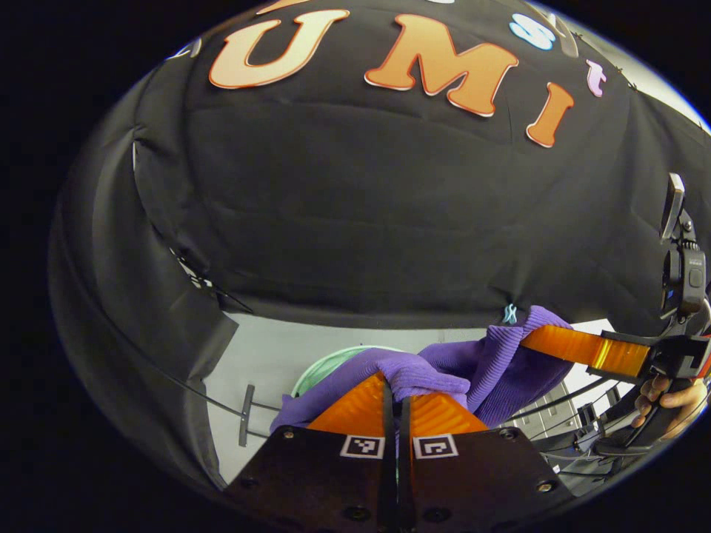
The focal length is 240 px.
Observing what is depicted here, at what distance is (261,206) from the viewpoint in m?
0.60

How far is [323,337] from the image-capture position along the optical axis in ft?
3.07

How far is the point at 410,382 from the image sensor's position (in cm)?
10.6

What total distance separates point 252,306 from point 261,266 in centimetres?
26.0

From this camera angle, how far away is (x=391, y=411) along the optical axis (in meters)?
0.09

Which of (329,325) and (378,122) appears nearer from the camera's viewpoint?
(378,122)

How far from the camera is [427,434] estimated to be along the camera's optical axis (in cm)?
7.0

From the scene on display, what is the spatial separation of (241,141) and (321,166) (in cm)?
22.3

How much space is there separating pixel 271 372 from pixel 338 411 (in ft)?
2.80

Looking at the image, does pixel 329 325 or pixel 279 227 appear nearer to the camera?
pixel 279 227

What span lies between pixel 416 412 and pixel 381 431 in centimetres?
2.3

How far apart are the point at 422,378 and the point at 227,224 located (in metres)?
0.71

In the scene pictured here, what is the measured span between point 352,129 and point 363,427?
0.57 m

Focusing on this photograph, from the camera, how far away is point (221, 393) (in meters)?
0.67

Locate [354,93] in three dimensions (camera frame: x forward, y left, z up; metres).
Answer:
(0.376, 0.027, 0.414)

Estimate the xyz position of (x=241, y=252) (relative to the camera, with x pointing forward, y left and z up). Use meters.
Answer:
(0.707, 0.375, 0.052)

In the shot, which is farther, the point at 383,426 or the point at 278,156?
the point at 278,156

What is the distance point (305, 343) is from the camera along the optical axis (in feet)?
2.97

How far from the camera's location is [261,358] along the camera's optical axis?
0.82 m

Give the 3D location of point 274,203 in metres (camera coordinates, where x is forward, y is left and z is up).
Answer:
(0.592, 0.224, 0.189)

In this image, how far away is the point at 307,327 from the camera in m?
0.96

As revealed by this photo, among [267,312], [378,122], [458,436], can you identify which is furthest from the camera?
[267,312]

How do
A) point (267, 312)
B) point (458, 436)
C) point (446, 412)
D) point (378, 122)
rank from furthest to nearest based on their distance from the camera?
point (267, 312) > point (378, 122) > point (446, 412) > point (458, 436)
